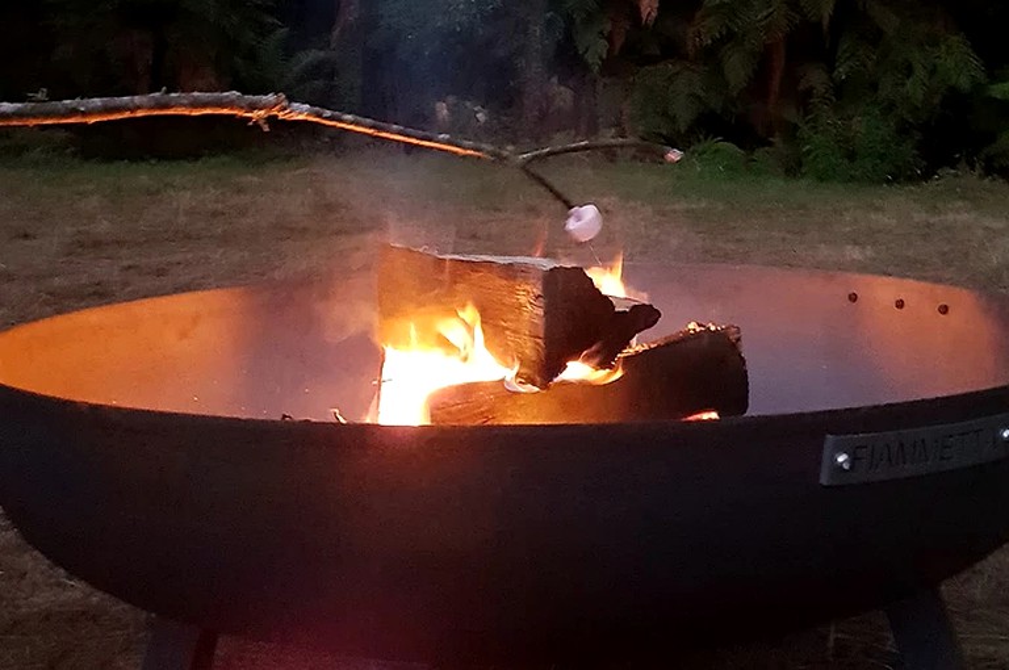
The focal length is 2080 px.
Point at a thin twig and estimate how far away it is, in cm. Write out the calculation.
Location: (597, 146)
Edges: (516, 156), (673, 149)
Span in pixels = sqrt((673 - 516)^2 + (156 - 149)^2) = 157 px
Real span ≈ 12.3 cm
Depth = focal length * real span / span in pixels = 2080 * 12.3 / 157 = 163.0 cm
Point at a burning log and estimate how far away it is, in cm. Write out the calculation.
Location: (623, 400)
Edges: (431, 418), (744, 368)
Span in pixels = sqrt((744 - 431)^2 + (418 - 368)^2) = 317 px
Real span ≈ 24.7 cm
Depth = focal length * real span / span in pixels = 2080 * 24.7 / 317 = 162.1 cm
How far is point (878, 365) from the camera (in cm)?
180.1
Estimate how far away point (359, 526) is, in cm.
133.5
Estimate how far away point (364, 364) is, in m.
1.888
